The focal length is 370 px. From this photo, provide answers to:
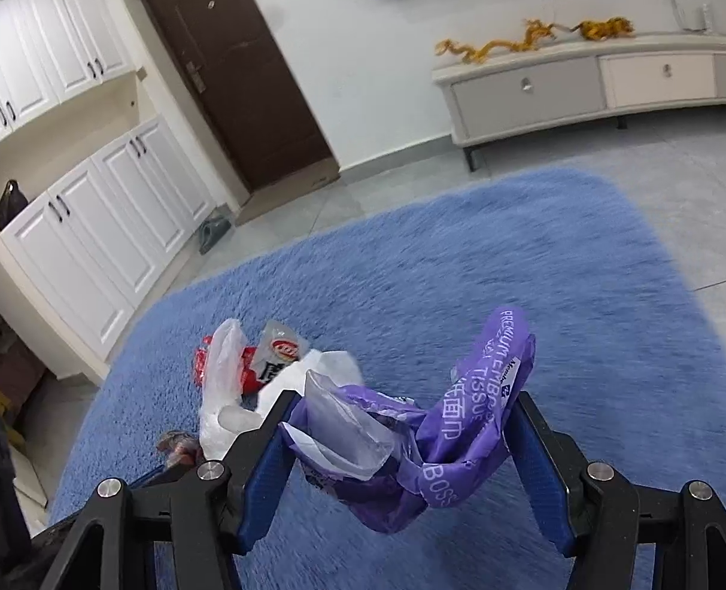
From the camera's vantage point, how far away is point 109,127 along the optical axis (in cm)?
185.6

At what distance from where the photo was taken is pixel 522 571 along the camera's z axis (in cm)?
9.9

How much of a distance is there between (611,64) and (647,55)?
0.175m

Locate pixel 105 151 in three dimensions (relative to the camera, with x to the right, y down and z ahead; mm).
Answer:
(-1504, -815, 1630)

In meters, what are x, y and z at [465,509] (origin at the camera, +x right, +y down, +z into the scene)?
(0.040, 0.088, 0.129)

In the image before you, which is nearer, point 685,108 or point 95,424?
point 95,424

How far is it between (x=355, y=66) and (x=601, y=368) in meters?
1.645

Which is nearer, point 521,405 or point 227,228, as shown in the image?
point 521,405

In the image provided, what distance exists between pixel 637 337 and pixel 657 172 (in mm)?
1188

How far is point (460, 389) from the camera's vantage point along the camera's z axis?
0.327 ft

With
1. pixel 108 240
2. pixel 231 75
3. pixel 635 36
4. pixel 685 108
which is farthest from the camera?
pixel 231 75

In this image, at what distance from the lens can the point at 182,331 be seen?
1.188 feet

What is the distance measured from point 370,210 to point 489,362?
56.35 inches

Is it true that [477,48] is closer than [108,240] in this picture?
Yes

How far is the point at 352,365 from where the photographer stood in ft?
0.605

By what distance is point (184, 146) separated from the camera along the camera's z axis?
87.00 inches

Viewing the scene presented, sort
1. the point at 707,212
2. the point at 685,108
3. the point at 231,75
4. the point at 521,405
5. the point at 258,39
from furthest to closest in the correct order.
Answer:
the point at 231,75
the point at 258,39
the point at 685,108
the point at 707,212
the point at 521,405

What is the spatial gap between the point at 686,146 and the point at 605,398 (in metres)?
1.470

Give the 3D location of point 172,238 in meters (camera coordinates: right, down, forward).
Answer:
(-1.200, -0.353, 2.088)

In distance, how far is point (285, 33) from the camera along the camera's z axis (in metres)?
1.337

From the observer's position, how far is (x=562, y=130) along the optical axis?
1337 millimetres

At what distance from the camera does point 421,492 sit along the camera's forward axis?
0.287ft

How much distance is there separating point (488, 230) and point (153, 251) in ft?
7.075
